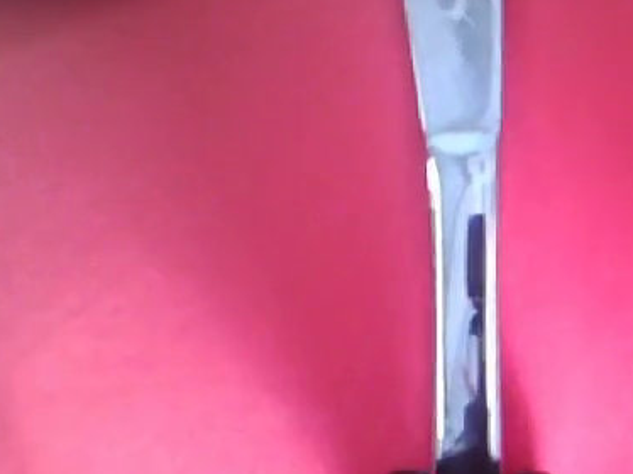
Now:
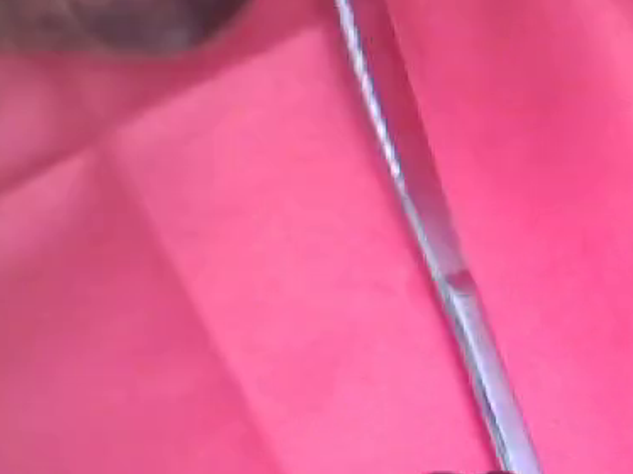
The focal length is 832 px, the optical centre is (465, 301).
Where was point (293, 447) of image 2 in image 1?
out of view
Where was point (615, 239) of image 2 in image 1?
out of view
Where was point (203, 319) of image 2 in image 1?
[7, 410]
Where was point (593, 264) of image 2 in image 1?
out of view
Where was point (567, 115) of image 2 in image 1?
out of view
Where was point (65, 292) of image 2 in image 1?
out of view
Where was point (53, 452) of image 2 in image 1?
out of view
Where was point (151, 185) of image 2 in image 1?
out of view
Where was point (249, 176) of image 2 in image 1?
[114, 186]
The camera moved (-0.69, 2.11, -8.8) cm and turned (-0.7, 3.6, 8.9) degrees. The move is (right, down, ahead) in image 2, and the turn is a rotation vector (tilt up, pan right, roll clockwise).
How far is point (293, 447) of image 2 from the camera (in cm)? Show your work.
In image 1: out of view, so can't triangulate
Depth by eye ≈ 21.1 cm
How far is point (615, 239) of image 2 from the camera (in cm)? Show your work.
In image 1: out of view, so can't triangulate
Depth by eye ≈ 20.5 cm
